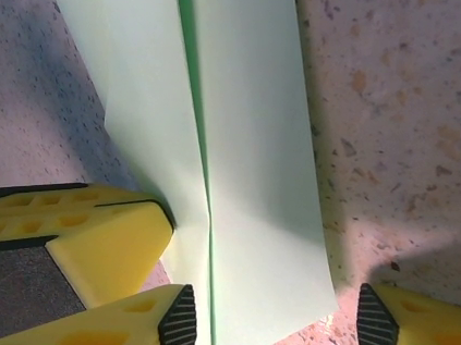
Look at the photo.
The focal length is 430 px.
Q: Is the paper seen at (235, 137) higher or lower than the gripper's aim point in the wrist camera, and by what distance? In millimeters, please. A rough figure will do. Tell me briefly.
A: Offset is 29 mm up.
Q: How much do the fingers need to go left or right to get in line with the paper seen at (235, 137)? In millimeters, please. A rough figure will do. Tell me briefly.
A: Should be 9 mm left.
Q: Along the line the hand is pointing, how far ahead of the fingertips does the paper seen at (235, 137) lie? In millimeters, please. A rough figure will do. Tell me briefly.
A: About 23 mm along the axis.
